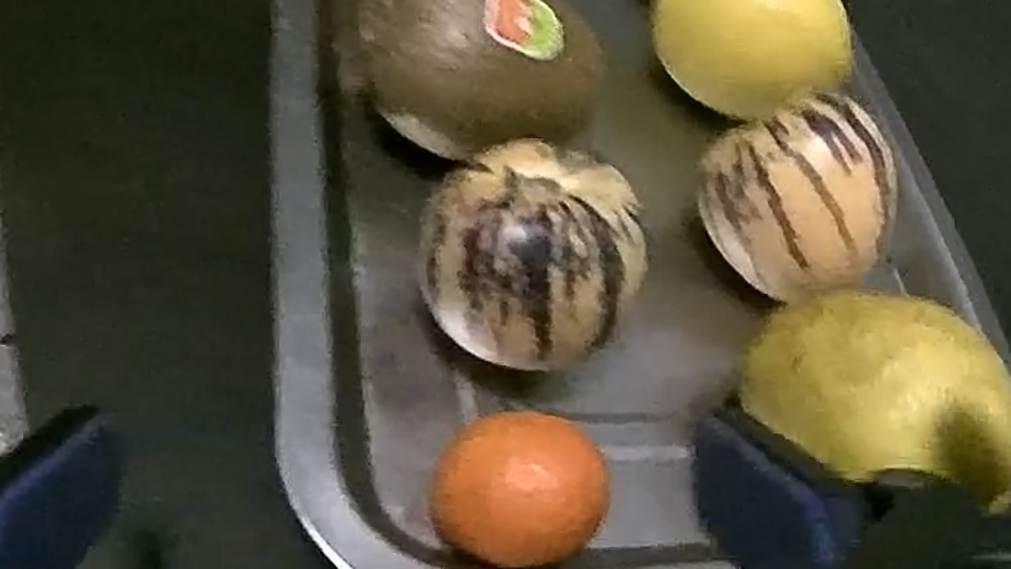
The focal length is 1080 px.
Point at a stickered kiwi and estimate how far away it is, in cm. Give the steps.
Pixel: (477, 57)
Edges: (362, 71), (591, 33)
Size in pixels = sqrt((591 - 362)^2 + (71 - 33)^2) = 232 px
Real size: about 5.9 cm
Distance from the camera = focal length * real size / size in pixels = 1080 * 5.9 / 232 = 27.5 cm
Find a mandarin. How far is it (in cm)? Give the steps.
Pixel: (521, 489)
Edges: (429, 491), (610, 491)
Size in pixels = 610 - 429 = 181 px
Real size: about 3.4 cm
Distance from the camera = focal length * real size / size in pixels = 1080 * 3.4 / 181 = 20.3 cm
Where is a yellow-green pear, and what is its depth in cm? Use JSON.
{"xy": [877, 392], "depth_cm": 20.9}
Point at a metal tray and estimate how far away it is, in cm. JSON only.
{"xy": [310, 173], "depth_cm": 24.9}
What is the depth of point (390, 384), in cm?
23.6
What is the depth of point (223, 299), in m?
0.240
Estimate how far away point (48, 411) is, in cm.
20.8
